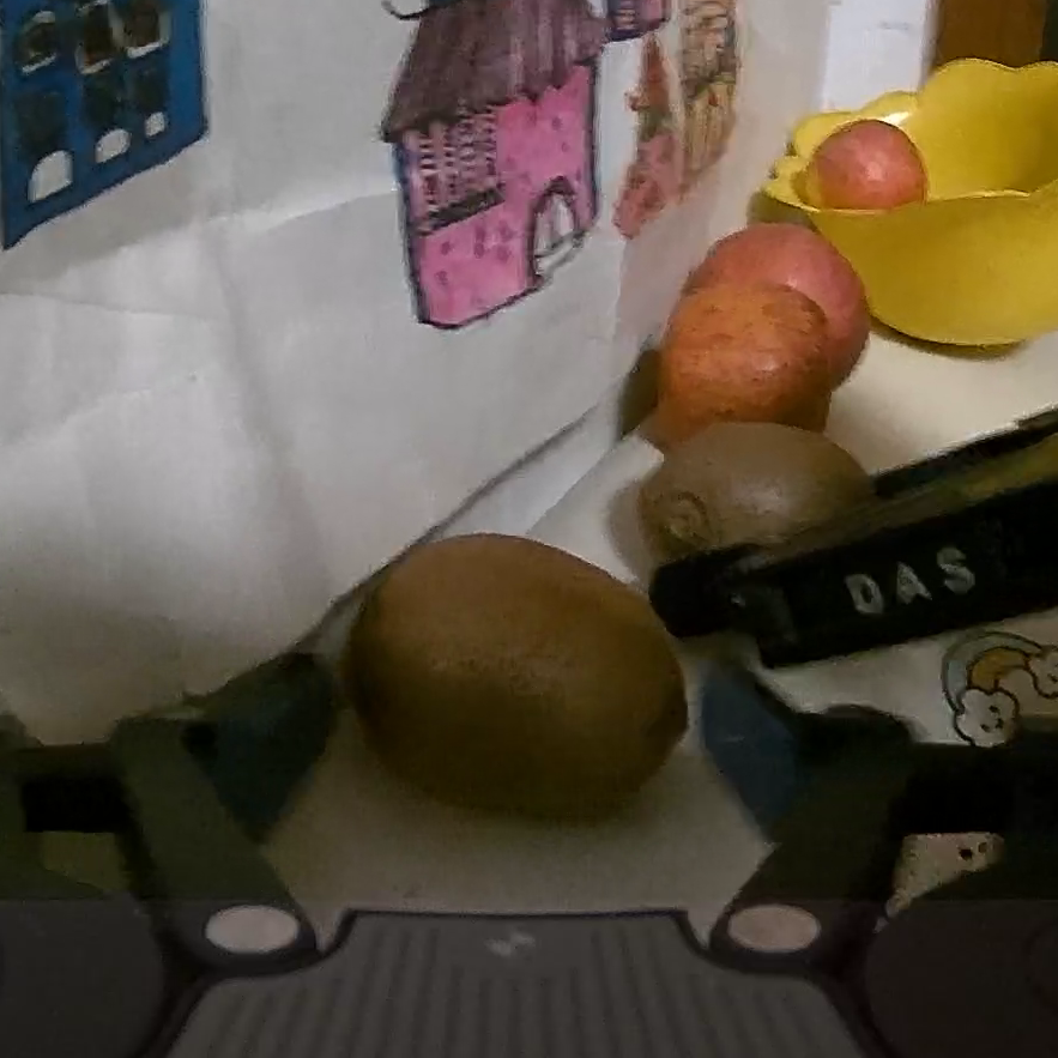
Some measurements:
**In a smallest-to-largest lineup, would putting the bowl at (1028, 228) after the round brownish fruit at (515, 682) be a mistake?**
no

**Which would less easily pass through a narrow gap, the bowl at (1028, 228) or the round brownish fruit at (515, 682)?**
the bowl

